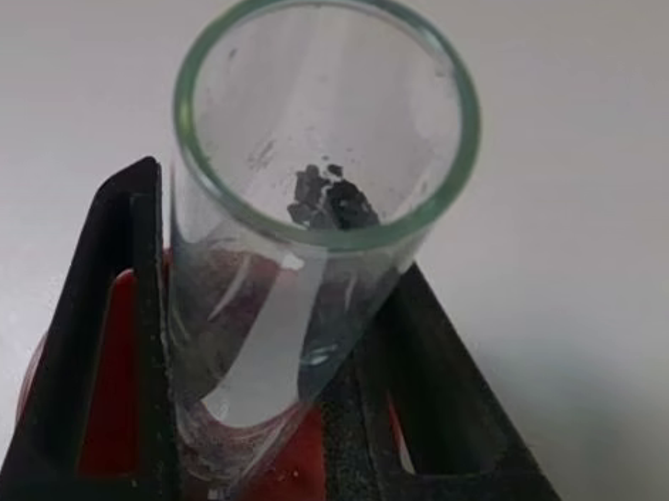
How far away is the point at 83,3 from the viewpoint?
12.44 inches

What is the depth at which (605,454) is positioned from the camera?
27.7 cm

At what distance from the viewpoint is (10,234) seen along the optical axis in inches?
11.85

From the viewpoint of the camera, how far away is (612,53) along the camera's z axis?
30.0cm

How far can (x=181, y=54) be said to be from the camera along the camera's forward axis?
30.9cm

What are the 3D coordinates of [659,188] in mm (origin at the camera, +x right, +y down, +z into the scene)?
(93, -19, 291)

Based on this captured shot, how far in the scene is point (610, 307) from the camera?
0.28 metres

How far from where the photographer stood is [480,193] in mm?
294

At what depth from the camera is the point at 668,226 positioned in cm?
28.9

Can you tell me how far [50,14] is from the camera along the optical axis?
0.32m

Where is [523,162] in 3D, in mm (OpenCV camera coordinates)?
(55, -27, 295)

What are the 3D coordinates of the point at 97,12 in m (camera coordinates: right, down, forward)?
(-0.084, -0.085, 0.315)
